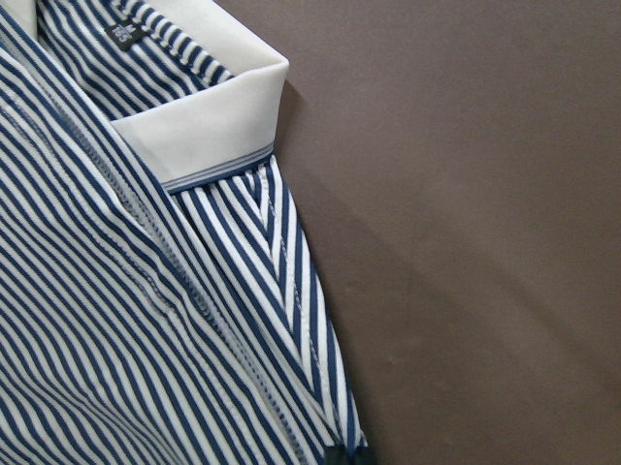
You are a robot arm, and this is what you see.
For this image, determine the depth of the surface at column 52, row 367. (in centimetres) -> about 19.6cm
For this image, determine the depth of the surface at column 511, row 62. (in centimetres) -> about 18.9cm
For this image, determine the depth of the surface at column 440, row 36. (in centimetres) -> about 19.4cm
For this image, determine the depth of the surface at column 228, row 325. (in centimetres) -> about 18.7cm
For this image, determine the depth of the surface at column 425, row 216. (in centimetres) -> about 19.3cm
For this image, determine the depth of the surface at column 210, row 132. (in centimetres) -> about 19.5cm
